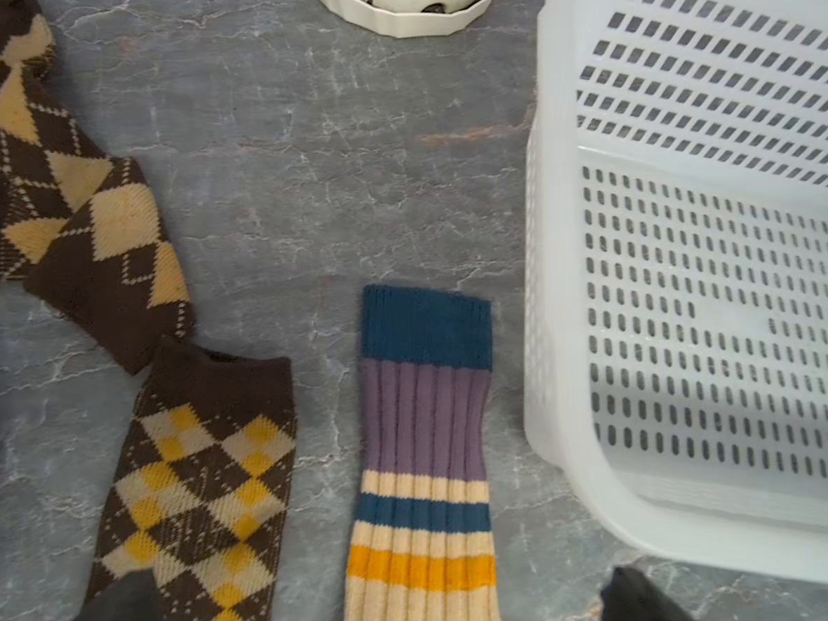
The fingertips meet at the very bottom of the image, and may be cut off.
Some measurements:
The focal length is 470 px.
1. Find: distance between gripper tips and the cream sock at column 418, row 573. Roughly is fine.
14 centimetres.
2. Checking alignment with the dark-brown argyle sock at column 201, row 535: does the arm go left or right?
Left.
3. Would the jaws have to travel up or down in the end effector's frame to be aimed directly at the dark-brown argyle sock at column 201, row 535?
Down.
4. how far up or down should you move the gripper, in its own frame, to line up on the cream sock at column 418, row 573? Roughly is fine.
11 centimetres down.
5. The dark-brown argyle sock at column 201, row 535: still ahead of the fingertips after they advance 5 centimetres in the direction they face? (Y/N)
Y.
